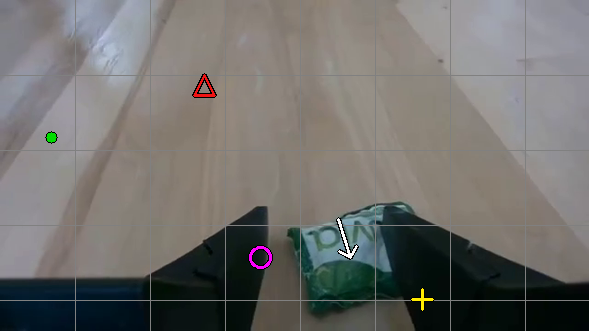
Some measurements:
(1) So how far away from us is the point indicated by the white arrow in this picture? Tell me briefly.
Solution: The point indicated by the white arrow sits about 3.8 inches away.
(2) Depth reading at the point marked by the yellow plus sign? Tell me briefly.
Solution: I'd say 3.1 inches.
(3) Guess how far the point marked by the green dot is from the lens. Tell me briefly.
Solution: Estimated at 5.5 inches.
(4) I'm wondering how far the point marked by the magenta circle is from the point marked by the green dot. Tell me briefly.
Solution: roughly 4.8 inches
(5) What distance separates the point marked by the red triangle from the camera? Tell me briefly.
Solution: Maybe 6.3 inches.
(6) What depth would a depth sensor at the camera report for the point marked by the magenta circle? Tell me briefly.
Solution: Roughly 3.6 inches from the viewpoint.
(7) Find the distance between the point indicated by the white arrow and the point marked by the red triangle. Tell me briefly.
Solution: It's about 4.6 inches.
